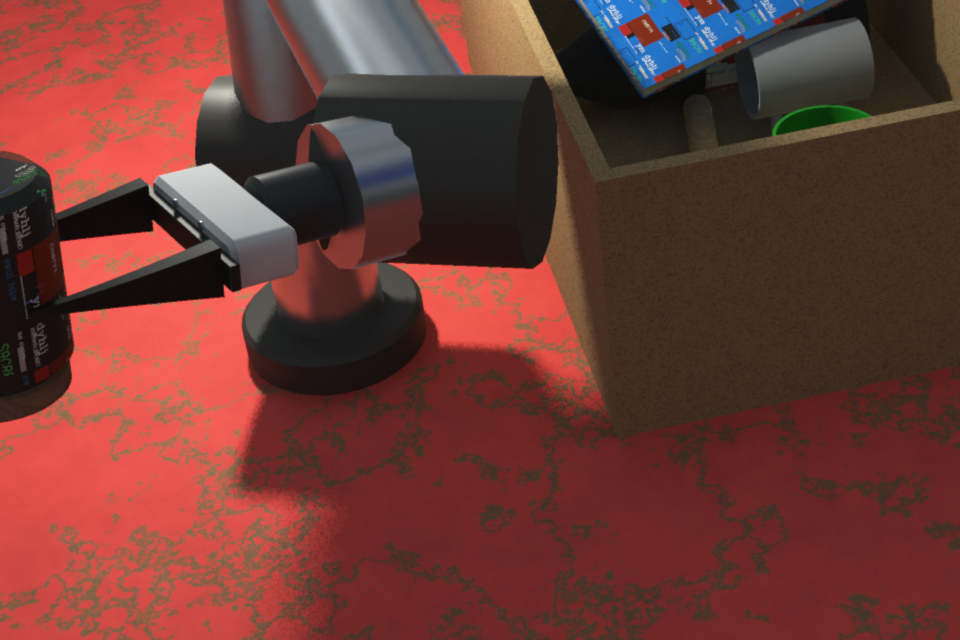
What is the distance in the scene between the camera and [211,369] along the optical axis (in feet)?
4.617

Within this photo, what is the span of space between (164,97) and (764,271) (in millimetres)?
781

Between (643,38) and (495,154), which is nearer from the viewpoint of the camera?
(495,154)

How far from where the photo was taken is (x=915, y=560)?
1155 millimetres

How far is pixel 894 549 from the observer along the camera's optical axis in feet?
3.824

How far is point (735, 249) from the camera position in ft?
3.964

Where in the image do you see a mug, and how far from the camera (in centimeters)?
(806, 69), 152.0 centimeters

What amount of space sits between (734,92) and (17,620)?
82.6 centimetres

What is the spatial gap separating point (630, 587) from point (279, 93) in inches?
16.61

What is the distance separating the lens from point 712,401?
4.209 feet

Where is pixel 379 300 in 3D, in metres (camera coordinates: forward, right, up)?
(1.383, -0.078, 0.015)

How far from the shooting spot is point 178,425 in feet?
4.446

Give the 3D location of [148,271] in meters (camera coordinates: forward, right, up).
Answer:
(0.892, -0.167, 0.024)

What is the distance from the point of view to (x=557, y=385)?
4.403 feet

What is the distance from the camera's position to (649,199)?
1.171 meters

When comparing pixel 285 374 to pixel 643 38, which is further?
pixel 643 38

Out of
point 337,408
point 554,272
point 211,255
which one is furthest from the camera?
point 554,272

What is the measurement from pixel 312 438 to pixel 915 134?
488mm
